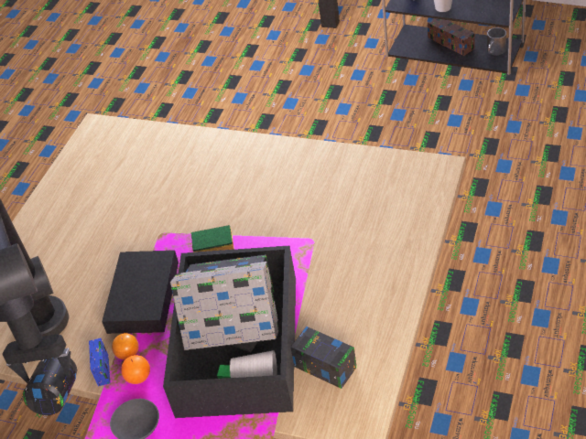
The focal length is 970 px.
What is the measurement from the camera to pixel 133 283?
2.351m

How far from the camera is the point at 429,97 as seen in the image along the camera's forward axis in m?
3.756

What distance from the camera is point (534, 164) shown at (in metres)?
3.424

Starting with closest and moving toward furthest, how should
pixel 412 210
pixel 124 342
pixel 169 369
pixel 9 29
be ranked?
pixel 169 369 < pixel 124 342 < pixel 412 210 < pixel 9 29

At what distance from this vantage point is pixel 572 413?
2.707 meters

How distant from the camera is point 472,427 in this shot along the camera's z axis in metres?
2.716

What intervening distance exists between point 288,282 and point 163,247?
0.443 meters

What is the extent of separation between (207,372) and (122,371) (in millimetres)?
190

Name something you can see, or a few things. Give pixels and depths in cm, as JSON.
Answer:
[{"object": "box", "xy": [323, 357], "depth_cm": 209.2}]

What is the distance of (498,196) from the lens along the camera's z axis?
10.945 ft

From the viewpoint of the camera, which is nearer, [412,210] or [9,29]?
[412,210]

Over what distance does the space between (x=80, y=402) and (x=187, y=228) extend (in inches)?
30.28

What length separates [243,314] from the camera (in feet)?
6.942

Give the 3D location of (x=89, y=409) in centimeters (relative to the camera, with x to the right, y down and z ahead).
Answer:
(-61.3, 57.1, 292.3)

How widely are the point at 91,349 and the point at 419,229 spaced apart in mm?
850

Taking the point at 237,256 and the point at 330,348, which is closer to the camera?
the point at 330,348

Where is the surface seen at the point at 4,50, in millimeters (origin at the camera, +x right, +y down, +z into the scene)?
(-1296, -758, 4359)

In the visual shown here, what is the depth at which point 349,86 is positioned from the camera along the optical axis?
3.866 metres
